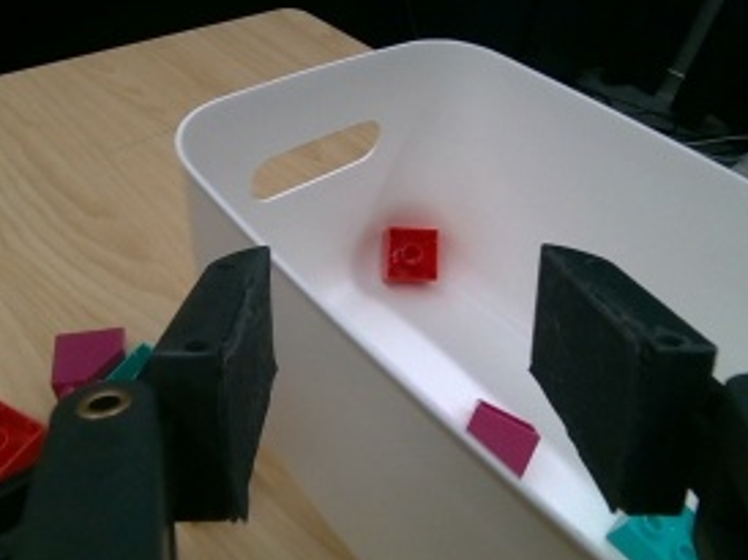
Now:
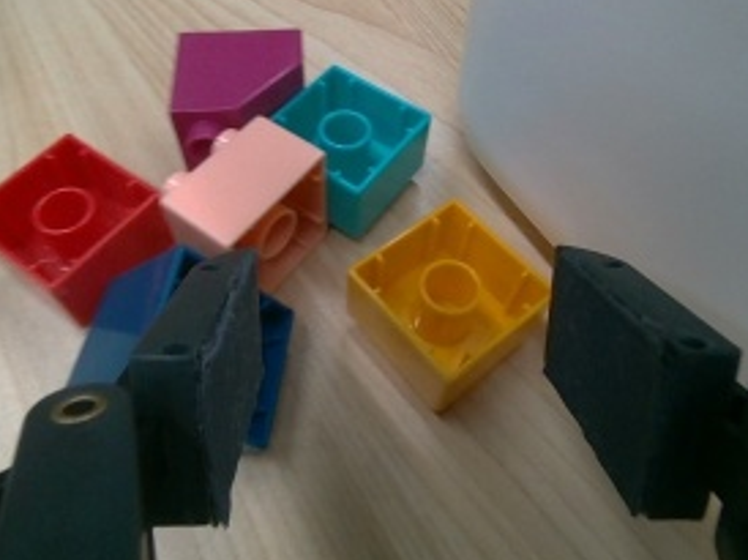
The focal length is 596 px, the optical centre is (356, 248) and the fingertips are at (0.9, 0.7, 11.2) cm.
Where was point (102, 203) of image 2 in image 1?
[13, 435]
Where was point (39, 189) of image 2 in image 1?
out of view
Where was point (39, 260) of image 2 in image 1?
out of view
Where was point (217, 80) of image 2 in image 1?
[76, 362]
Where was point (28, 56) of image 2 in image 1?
out of view
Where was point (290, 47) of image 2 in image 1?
[117, 338]
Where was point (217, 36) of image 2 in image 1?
[76, 335]
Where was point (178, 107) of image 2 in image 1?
[56, 380]
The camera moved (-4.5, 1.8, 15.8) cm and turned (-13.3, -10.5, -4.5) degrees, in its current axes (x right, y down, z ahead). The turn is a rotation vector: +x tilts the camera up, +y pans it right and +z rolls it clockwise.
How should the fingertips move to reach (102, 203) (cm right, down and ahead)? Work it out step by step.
Match in image 1: (13, 435)
Lens distortion: small
Corrected for the turn = (13, 435) rotated by (13.3, 10.5, 4.5) degrees = (149, 262)
Disparity in y = 262 - 203 = 59 px
Pixels from centre = 262 - 248 = 14 px
Depth = (focal length * move down - pixels from centre * move ahead) / disparity = (596 * 1.8 - 14 * 15.8) / 59 = (1072.8 - 221.2) / 59 = 851.6 / 59 = 14.4 cm
Right of the camera = (x - centre x) * depth / focal length = (102 - 356) * 14.4 / 596 = -6.1 cm
Down from the camera = (y - centre y) * depth / focal length = (203 - 248) * 14.4 / 596 = -1.1 cm
Offset = (right, down, depth) - fingertips = (-6.1, -1.1, 14.4) - (0.9, 0.7, 11.2) = (-7.0, -1.8, 3.2) cm
Would closing now pinch that exact spot? no
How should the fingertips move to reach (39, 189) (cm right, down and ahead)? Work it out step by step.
Match in image 1: out of view, so can't triangulate
Depth by eye ~ 13.9 cm
Right of the camera = (x - centre x) * depth / focal length = (39 - 356) * 13.9 / 596 = -7.4 cm
Down from the camera = (y - centre y) * depth / focal length = (189 - 248) * 13.9 / 596 = -1.4 cm
Offset = (right, down, depth) - fingertips = (-7.4, -1.4, 13.9) - (0.9, 0.7, 11.2) = (-8.3, -2.1, 2.7) cm
Would closing now pinch that exact spot? no
